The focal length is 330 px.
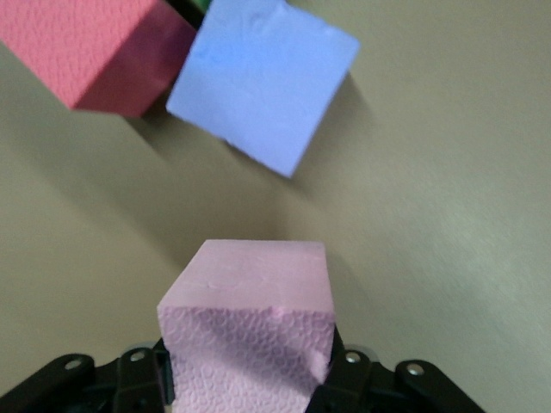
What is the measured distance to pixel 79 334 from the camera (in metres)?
0.243

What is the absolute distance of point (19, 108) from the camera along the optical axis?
0.206 metres

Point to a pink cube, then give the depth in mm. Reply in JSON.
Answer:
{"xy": [250, 331], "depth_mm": 112}

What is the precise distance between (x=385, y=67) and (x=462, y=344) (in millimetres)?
181

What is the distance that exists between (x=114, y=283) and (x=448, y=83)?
0.797ft

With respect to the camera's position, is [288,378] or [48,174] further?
[48,174]

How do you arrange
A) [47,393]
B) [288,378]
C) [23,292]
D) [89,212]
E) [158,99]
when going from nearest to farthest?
[47,393], [288,378], [158,99], [89,212], [23,292]

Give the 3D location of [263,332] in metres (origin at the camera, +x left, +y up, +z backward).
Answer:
(0.005, -0.041, -0.112)

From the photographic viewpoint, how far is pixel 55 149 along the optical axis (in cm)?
21.0

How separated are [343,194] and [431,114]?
65 millimetres

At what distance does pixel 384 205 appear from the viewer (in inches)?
7.84

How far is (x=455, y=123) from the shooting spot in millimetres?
184

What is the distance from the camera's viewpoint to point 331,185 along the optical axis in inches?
7.85

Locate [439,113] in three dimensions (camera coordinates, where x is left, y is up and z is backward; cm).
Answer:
(-8.9, 5.4, -18.4)

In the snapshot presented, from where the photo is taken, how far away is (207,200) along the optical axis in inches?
8.22

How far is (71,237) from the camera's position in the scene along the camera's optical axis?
0.224 meters

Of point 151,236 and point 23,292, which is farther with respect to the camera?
point 23,292

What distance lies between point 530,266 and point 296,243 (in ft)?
0.485
